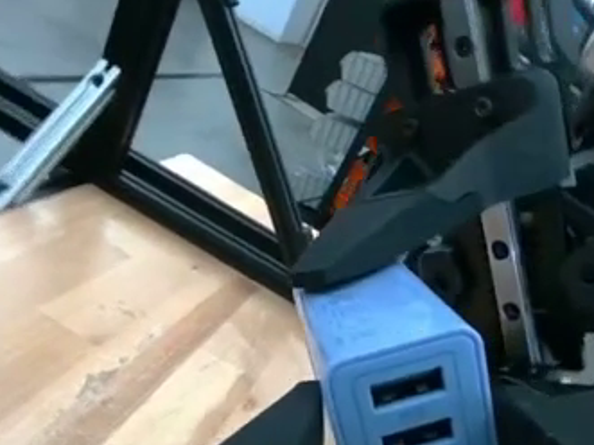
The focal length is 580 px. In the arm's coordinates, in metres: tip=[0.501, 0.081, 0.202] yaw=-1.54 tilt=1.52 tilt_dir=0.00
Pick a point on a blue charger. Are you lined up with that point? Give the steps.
Blue charger: pixel (393, 345)
Going straight down, the gripper lands at: (406, 403)
Offset right in the image: about -0.010 m
Offset up in the image: about -0.009 m (measured in the arm's xy plane; from this camera angle, the point appears above the landing spot)
Image right, in the arm's axes = (cos(yaw), sin(yaw)) = (cos(-1.54), sin(-1.54)) = (0.031, -1.000)
Image up, in the arm's axes = (-sin(yaw), cos(yaw)) = (1.000, 0.031)
Move = offset right * image right + offset up * image up = -0.010 * (0.031, -1.000) + (-0.009) * (1.000, 0.031) = (-0.009, 0.010) m
Goal = tip + move = (0.501, 0.081) + (-0.009, 0.010) = (0.492, 0.091) m
Distance to move = sqrt((-0.009)^2 + 0.010^2) = 0.013 m
Lined up (within 0.02 m)? 0.013 < 0.02, so yes
